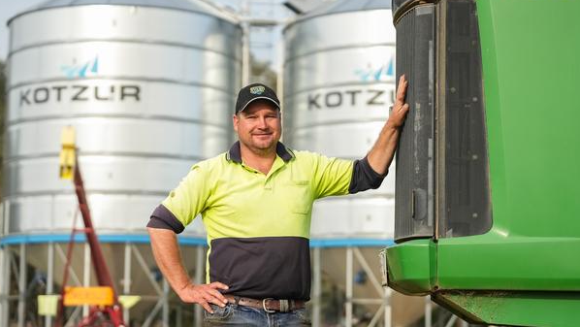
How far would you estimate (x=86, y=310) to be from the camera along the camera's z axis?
101 ft

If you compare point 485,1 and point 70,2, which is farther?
point 70,2

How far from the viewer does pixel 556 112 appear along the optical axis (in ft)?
16.6

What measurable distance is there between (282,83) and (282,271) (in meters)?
27.4

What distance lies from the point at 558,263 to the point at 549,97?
0.64 metres

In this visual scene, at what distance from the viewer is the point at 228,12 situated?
3484 centimetres

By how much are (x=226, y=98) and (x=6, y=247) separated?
6.52 metres

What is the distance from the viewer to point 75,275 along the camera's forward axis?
31.5 meters

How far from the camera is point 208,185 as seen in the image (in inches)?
232

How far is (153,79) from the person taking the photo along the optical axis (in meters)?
30.5

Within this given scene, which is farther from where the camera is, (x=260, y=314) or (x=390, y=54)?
(x=390, y=54)

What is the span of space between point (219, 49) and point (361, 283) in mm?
6578

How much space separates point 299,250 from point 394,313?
25.9 m

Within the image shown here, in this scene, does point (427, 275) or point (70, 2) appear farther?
point (70, 2)

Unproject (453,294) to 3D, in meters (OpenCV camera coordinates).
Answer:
(0.65, 0.52, 5.24)

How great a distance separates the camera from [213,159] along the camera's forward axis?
6.00m

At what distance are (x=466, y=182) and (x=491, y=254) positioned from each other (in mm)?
367

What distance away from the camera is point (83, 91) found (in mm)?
30296

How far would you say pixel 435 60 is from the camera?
5456 millimetres

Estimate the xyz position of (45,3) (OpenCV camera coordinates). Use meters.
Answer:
(-5.89, -3.85, 31.76)

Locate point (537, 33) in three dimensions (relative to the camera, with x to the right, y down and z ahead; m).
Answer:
(0.96, -0.50, 5.13)
